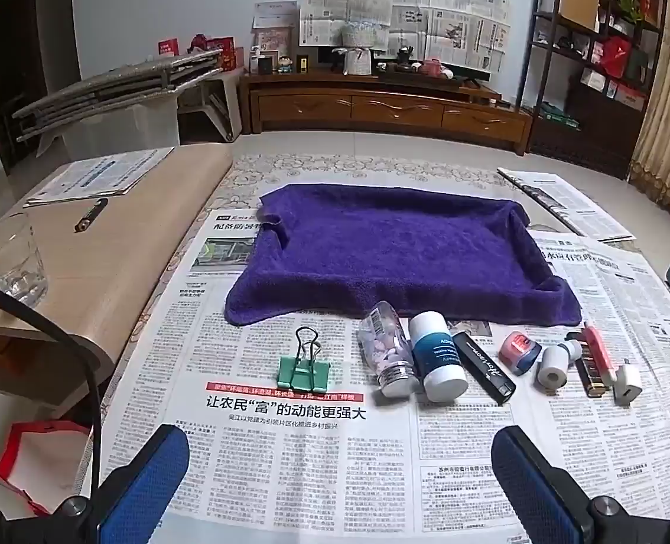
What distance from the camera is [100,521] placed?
0.05 m

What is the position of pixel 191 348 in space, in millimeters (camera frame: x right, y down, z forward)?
(-136, 69, 319)

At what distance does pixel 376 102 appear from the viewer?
202.2 cm

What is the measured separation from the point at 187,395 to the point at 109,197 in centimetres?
37.7

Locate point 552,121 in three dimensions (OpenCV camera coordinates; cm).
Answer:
(146.0, -109.3, 201.7)

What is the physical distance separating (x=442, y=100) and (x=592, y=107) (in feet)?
3.86

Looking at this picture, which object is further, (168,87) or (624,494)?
(168,87)

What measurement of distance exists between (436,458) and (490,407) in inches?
2.78

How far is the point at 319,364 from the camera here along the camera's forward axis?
1.002ft

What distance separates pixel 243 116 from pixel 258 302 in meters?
2.07

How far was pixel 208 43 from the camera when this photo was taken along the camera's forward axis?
185.9 centimetres

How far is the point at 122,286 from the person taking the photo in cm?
33.6

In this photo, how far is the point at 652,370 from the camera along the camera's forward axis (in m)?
0.30

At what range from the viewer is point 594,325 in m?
0.35

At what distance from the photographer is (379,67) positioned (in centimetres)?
194.0

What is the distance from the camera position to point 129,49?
6.608ft

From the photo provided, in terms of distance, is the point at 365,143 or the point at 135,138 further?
the point at 365,143

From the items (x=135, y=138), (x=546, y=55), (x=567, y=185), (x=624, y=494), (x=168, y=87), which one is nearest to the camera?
(x=624, y=494)

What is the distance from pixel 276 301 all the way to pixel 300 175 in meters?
0.34

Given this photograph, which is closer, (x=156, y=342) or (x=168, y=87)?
(x=156, y=342)

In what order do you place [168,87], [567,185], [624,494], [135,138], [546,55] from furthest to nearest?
1. [546,55]
2. [135,138]
3. [168,87]
4. [567,185]
5. [624,494]

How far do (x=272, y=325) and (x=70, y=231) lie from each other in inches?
13.37

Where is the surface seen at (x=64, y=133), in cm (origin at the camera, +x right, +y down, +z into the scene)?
(-126.9, -71.8, 128.1)
